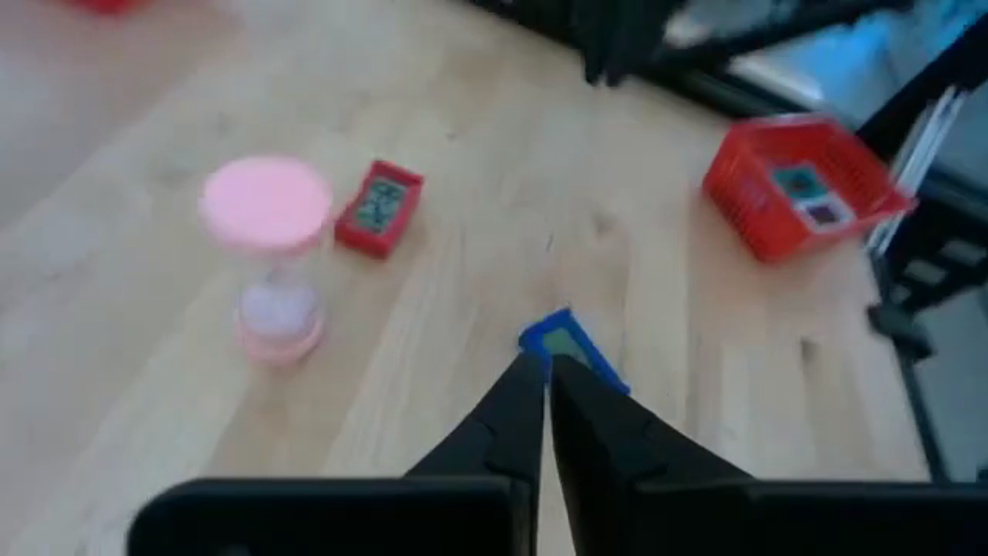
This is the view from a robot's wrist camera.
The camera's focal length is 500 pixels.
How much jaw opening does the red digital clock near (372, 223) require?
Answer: Somewhere near 3.6 centimeters.
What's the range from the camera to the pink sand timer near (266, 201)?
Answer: The camera is 18.0 centimeters from the pink sand timer near (266, 201).
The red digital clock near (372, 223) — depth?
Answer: About 29.6 centimeters.
